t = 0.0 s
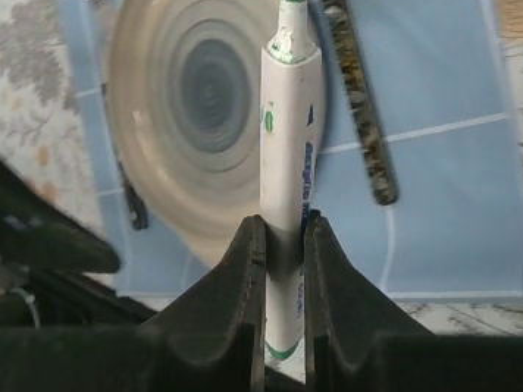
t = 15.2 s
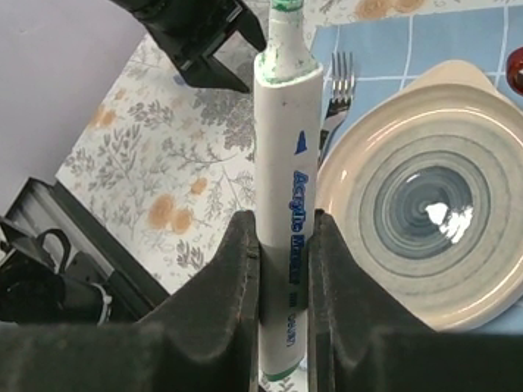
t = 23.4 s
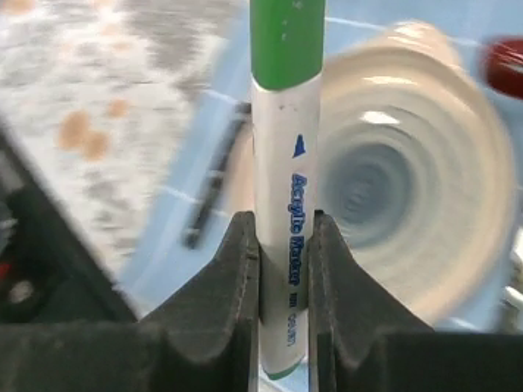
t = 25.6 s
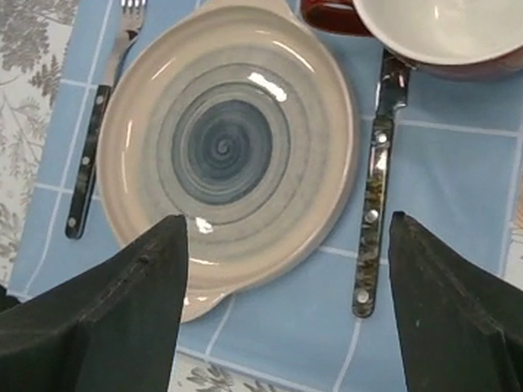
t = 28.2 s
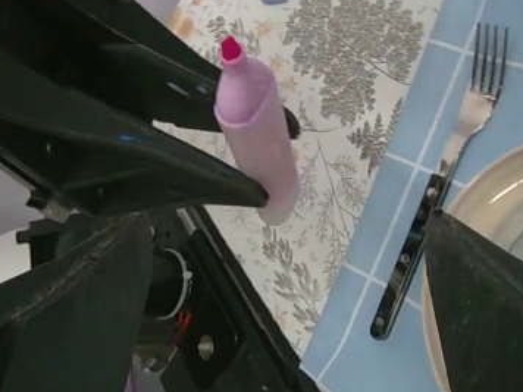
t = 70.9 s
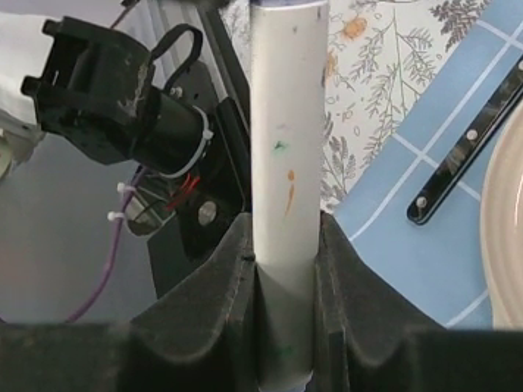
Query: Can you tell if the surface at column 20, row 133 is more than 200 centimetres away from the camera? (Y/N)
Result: N.
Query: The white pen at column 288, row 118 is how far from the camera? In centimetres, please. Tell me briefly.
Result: Around 9.5 centimetres.
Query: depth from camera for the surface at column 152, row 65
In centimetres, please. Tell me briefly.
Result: Roughly 43.7 centimetres from the viewpoint.
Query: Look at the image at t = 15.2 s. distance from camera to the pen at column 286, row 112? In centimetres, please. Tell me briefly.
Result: Depth: 10.4 centimetres.
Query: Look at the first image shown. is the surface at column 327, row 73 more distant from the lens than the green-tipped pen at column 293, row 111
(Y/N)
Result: Y.
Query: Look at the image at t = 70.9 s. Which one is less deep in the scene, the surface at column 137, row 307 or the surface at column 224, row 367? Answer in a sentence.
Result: The surface at column 224, row 367 is in front.
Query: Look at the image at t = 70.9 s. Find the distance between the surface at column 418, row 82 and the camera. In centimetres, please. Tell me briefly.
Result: Somewhere near 35.8 centimetres.
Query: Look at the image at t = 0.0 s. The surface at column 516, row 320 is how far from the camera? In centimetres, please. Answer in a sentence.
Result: I'd estimate 26.4 centimetres.
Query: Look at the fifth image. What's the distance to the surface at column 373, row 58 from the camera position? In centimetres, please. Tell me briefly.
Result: Somewhere near 43.4 centimetres.
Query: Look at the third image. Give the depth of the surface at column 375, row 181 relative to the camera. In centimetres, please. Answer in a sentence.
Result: The camera is 35.8 centimetres from the surface at column 375, row 181.
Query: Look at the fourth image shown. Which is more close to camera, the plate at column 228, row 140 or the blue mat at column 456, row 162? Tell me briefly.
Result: The blue mat, it seems.
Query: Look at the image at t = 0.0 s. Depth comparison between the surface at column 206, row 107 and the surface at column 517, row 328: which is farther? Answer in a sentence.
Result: The surface at column 206, row 107 is further away.
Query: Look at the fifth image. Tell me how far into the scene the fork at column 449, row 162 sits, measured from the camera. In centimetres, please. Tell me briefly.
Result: 36.2 centimetres.
